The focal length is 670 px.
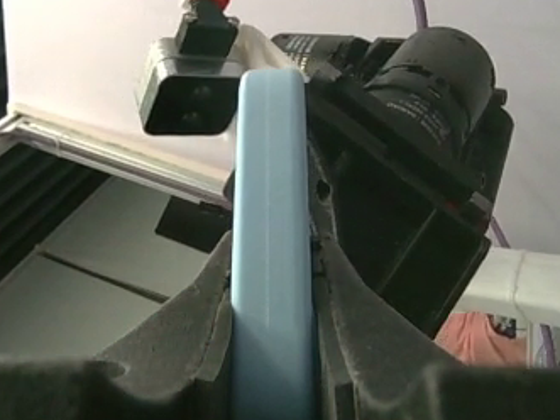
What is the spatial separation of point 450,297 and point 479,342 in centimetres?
130.2

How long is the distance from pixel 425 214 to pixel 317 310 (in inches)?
6.32

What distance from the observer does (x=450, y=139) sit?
0.296 metres

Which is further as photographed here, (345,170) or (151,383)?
(345,170)

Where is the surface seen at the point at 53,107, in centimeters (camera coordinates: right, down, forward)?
(-34.2, -15.5, 99.4)

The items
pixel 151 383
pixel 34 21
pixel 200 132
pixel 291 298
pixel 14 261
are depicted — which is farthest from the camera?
pixel 14 261

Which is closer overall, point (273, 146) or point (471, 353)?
point (273, 146)

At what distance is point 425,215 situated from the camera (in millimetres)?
252

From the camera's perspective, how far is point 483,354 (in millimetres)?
1459

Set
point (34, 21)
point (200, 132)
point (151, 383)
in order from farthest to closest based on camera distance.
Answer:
point (34, 21) > point (200, 132) > point (151, 383)

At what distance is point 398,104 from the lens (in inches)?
11.29

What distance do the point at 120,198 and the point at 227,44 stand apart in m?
3.819

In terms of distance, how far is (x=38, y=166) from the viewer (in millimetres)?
3458

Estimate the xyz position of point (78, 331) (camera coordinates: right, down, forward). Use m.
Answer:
(-0.973, 0.580, 3.269)

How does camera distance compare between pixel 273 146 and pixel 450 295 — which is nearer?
pixel 273 146

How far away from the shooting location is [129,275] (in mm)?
3549

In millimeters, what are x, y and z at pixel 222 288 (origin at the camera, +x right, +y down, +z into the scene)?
(-9, 12, 108)

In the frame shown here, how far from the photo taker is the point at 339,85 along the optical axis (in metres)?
0.259

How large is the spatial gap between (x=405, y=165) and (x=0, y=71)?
299.3 cm

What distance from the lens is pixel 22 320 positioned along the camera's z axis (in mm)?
3278

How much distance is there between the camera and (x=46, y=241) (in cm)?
370.5

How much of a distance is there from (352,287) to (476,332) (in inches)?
56.88

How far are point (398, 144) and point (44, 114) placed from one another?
2.803 ft
